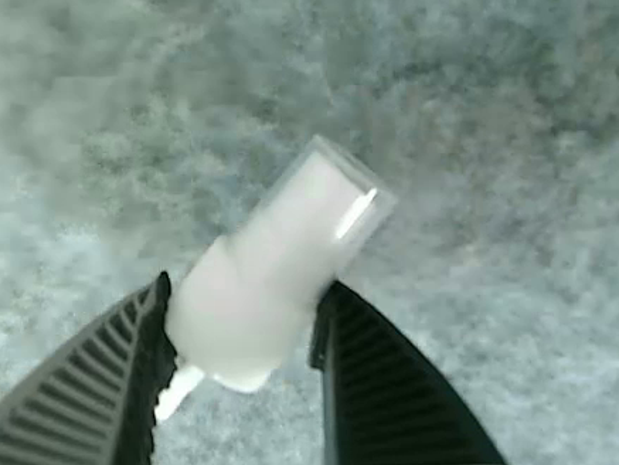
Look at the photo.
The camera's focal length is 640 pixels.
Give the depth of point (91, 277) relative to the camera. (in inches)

Roughly 6.3 in

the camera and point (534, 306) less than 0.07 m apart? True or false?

False

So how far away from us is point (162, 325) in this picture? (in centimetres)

Roughly 11.8 cm

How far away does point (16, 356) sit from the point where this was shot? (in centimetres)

Roughly 17.8 cm

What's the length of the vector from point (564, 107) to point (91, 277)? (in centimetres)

Roughly 11.6 cm

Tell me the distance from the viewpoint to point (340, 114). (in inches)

Roughly 5.3 in

